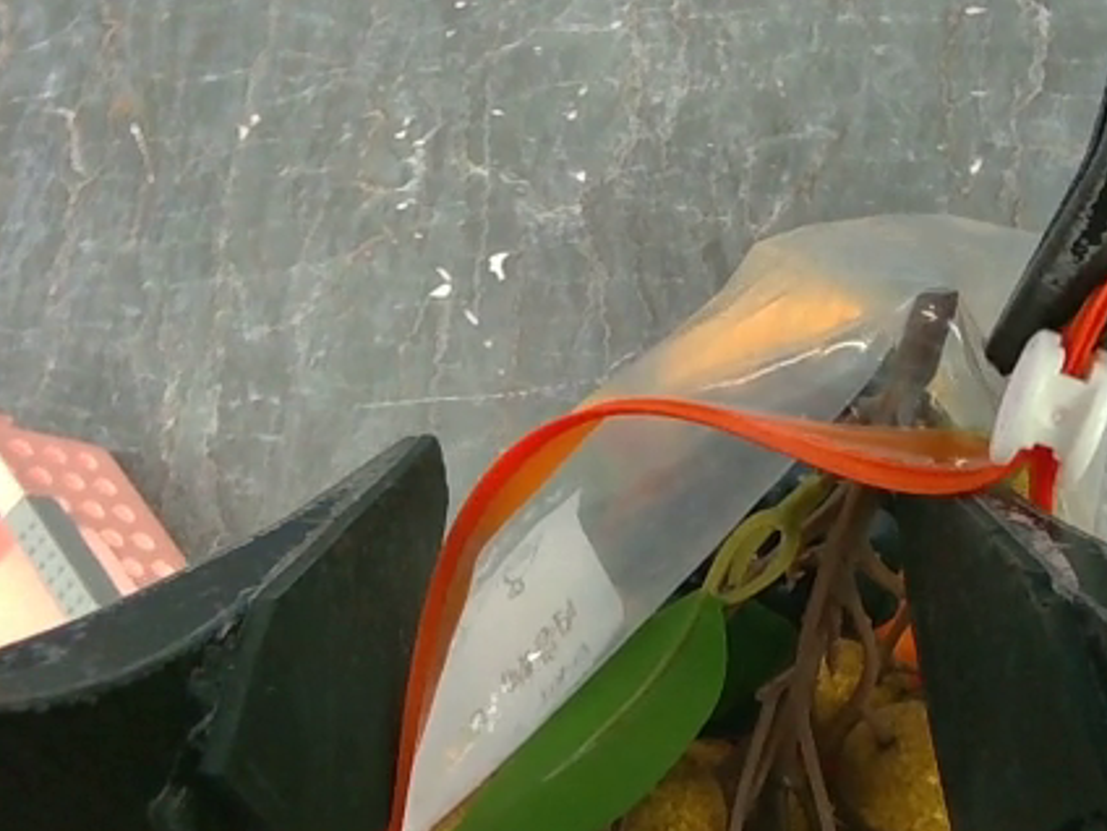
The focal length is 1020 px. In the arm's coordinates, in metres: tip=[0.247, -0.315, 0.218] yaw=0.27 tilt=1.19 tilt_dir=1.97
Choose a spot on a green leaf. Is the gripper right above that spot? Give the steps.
Green leaf: pixel (588, 733)
Going straight down, the gripper lands at: (851, 551)
Offset right in the image ≈ -0.007 m
Offset up in the image ≈ -0.037 m
Image right, in the arm's axes = (cos(yaw), sin(yaw)) = (cos(0.27), sin(0.27)) = (0.964, 0.267)
Image up, in the arm's axes = (-sin(yaw), cos(yaw)) = (-0.267, 0.964)
Move = offset right × image right + offset up × image up = -0.007 × (0.964, 0.267) + (-0.037) × (-0.267, 0.964) = (0.003, -0.038) m
Goal = tip + move = (0.247, -0.315) + (0.003, -0.038) = (0.250, -0.353) m
Distance to move = √(0.003² + (-0.038)²) = 0.038 m
Lined up (within 0.02 m)? 0.038 ≥ 0.02, so no
